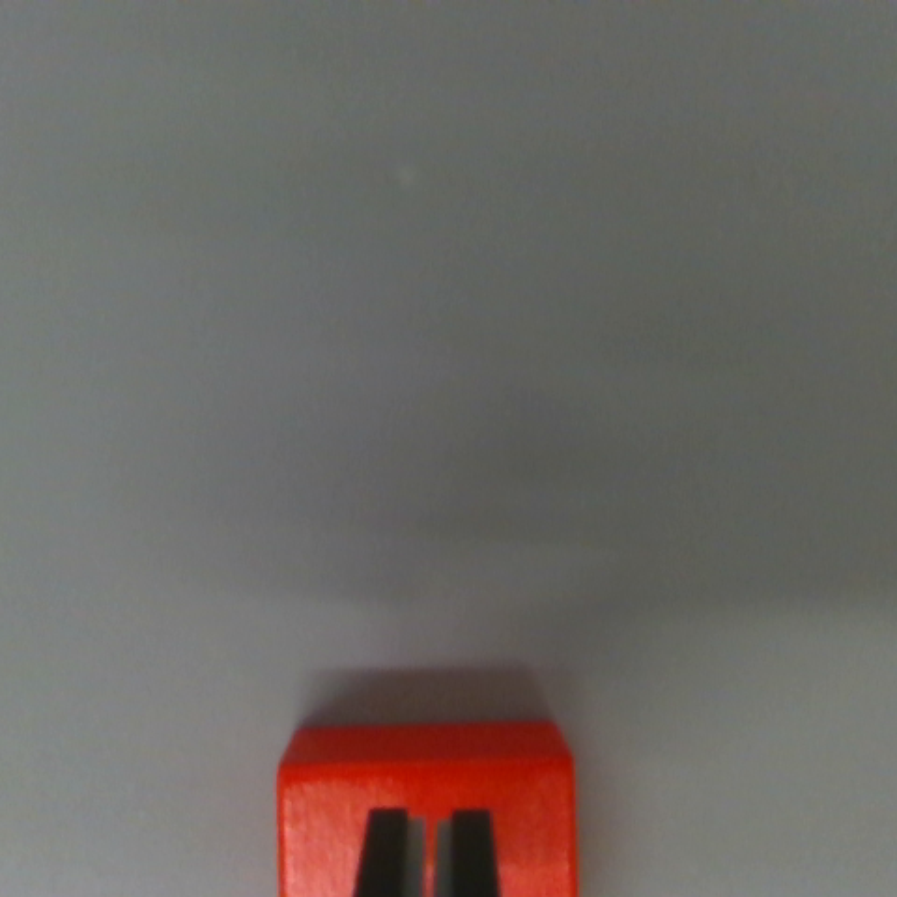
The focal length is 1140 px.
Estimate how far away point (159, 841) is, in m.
0.190
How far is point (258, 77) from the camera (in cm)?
18.7
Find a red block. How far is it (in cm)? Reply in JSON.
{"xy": [511, 770], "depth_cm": 16.8}
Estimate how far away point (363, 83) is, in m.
0.188
